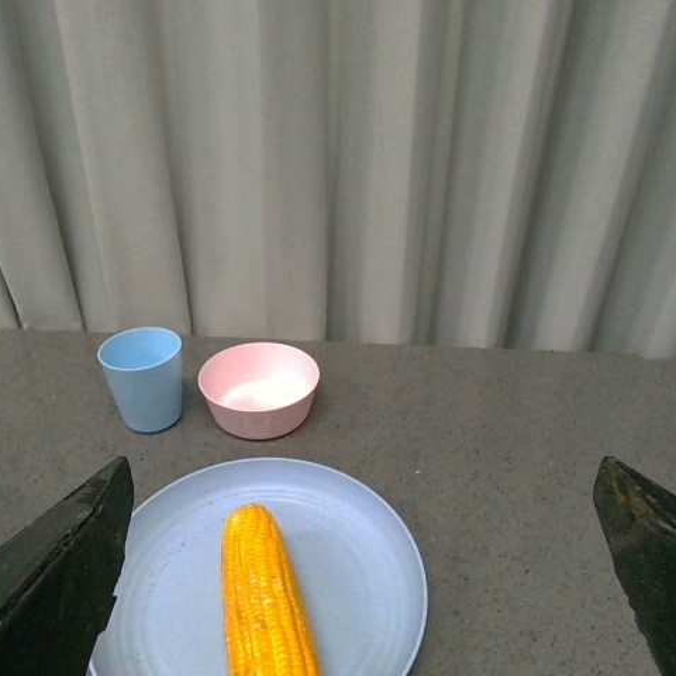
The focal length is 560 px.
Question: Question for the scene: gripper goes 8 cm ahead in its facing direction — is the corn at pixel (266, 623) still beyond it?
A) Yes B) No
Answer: A

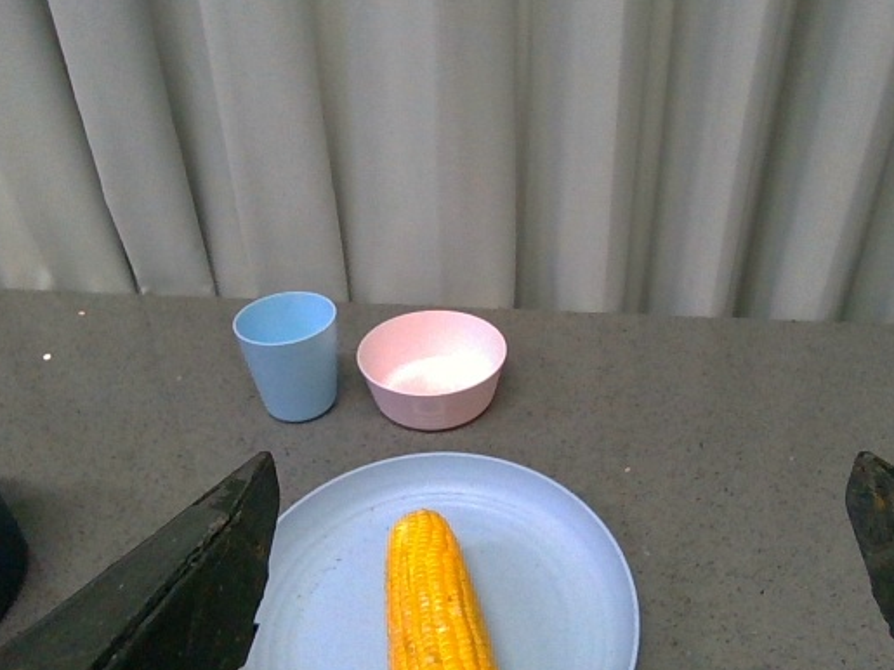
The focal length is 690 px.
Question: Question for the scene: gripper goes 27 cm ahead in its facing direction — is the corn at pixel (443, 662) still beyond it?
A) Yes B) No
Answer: B

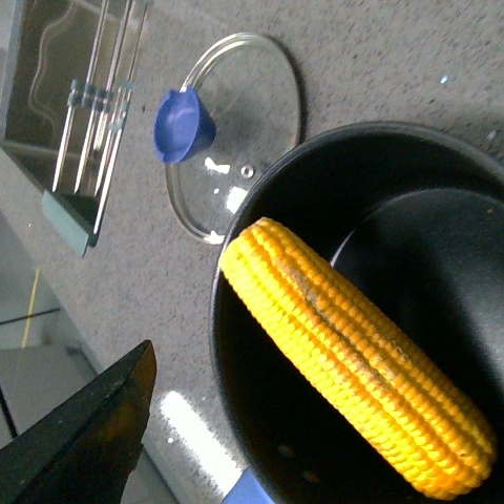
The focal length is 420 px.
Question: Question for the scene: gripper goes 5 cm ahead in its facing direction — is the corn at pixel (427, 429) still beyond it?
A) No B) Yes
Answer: A

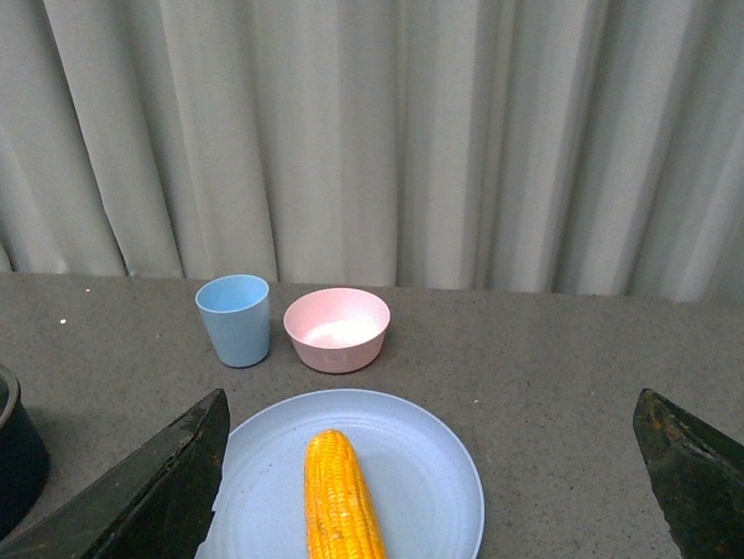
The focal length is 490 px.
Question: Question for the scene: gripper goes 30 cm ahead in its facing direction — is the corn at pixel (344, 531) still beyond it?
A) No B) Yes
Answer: A

